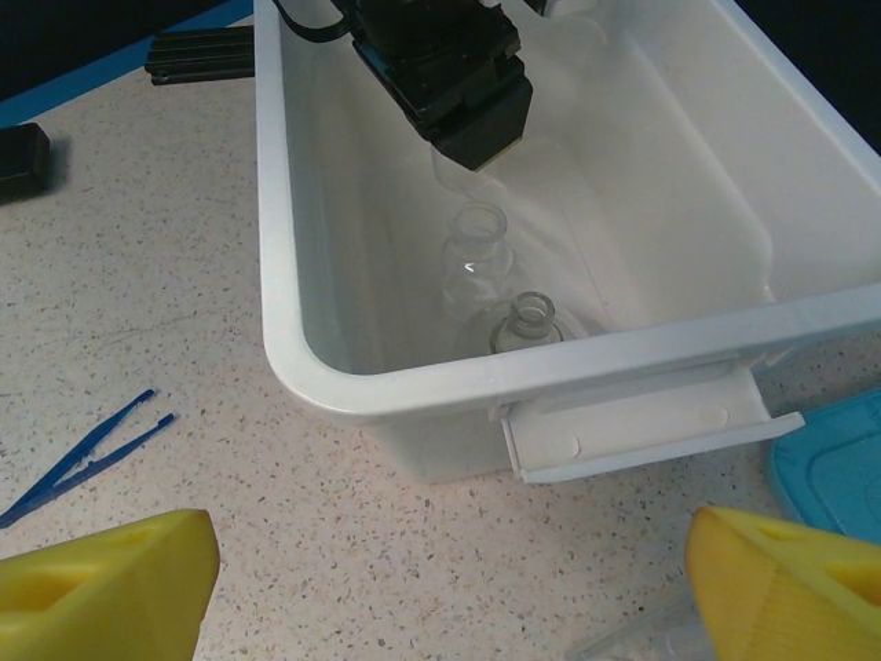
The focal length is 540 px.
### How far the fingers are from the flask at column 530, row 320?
18.7cm.

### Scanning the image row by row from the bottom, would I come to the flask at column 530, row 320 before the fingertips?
No.

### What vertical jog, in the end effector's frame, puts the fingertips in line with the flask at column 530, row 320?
Down by 4.0cm.

